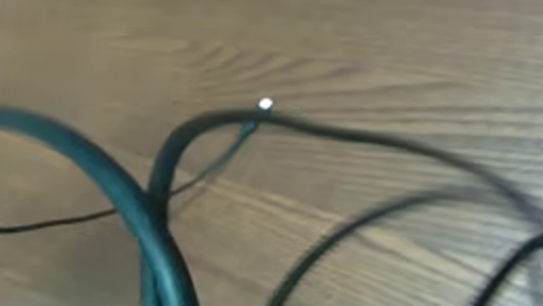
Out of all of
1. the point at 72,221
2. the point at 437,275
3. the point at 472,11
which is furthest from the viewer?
the point at 72,221

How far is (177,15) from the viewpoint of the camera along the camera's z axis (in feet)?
2.25

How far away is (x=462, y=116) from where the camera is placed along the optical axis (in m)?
0.51

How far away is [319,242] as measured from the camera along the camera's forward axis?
543mm

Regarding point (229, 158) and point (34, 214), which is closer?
point (229, 158)

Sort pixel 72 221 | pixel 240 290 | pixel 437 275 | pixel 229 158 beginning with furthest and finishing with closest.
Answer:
pixel 72 221
pixel 229 158
pixel 240 290
pixel 437 275

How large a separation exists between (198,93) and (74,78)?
0.605 ft

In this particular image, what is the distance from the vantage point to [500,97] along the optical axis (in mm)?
500

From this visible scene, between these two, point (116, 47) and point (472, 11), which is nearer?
point (472, 11)

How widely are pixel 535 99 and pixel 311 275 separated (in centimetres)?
20.7

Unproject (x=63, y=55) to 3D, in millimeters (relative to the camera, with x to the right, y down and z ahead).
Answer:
(-241, -113, 767)

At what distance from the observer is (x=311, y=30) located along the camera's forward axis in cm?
59.7

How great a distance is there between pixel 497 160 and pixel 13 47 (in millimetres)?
601

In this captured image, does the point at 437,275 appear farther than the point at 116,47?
No

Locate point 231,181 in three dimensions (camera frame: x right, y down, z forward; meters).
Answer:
(-0.037, 0.025, 0.600)

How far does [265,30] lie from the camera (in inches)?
24.55

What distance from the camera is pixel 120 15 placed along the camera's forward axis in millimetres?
732

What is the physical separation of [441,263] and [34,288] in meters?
0.43

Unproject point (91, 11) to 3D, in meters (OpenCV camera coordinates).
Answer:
(-0.208, -0.163, 0.761)

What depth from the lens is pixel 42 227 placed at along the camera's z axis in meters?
0.71

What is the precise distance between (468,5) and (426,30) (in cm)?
3.5

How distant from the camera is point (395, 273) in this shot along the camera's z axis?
0.51 meters

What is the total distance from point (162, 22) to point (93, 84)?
107 mm
